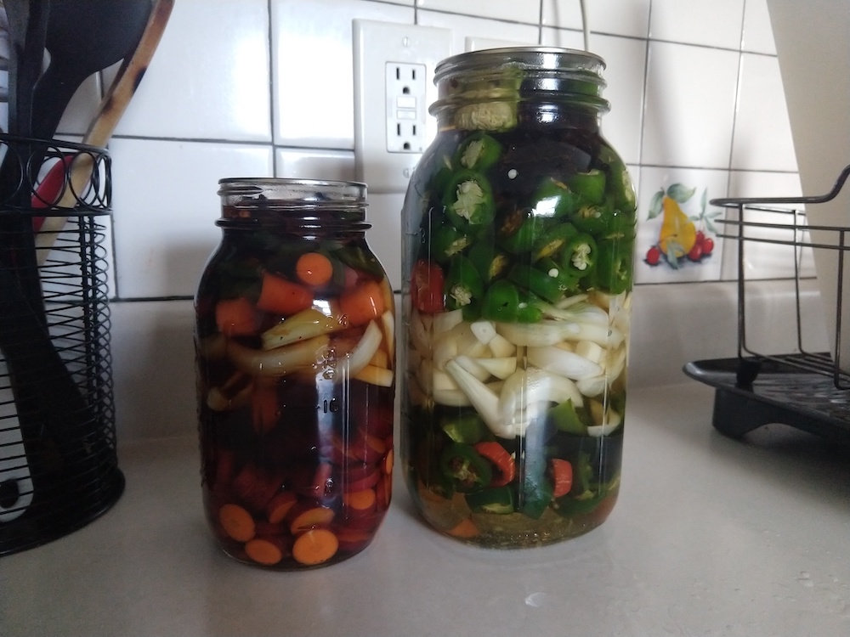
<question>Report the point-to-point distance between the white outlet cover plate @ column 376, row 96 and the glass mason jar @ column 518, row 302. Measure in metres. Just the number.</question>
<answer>0.220</answer>
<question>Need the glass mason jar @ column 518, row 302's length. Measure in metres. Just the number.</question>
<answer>0.236</answer>
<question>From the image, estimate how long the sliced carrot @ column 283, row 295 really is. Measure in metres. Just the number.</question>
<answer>0.024</answer>
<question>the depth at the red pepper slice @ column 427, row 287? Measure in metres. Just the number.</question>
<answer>0.443</answer>
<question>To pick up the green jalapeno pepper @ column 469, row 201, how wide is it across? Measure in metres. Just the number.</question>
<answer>0.022</answer>
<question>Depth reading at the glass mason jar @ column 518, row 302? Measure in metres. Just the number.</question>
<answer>0.421</answer>
